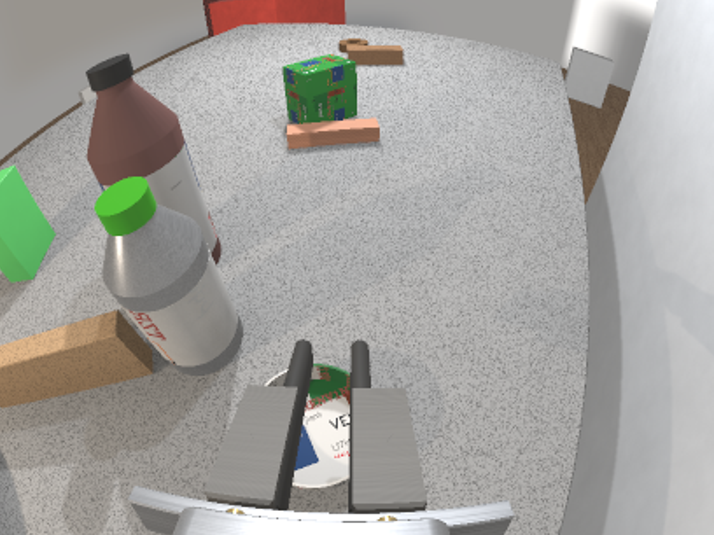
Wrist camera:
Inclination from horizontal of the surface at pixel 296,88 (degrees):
90°
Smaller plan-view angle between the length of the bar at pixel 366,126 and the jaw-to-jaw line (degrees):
7°
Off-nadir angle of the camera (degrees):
41°
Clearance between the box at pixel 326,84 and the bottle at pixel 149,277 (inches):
10 in
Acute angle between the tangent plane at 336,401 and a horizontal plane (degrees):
0°
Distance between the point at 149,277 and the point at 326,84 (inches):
13 in
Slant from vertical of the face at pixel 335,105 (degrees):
0°
